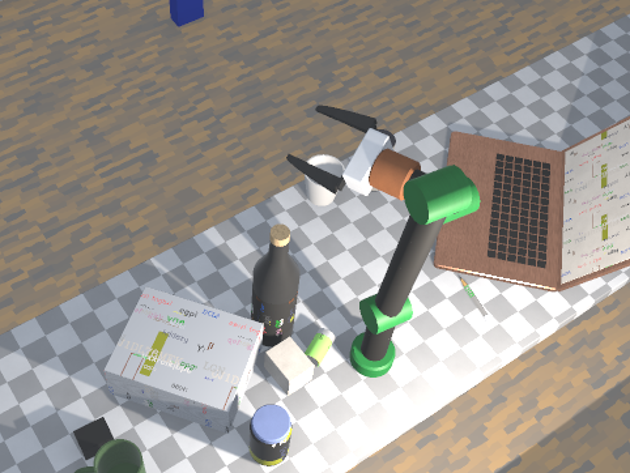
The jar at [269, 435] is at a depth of 4.3 feet.
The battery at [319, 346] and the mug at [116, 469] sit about 1.3 feet from each other.
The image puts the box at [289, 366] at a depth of 4.7 feet.
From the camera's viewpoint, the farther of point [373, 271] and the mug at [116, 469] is point [373, 271].
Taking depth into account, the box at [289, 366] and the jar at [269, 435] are 0.5 feet apart.
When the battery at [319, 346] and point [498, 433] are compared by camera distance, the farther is point [498, 433].
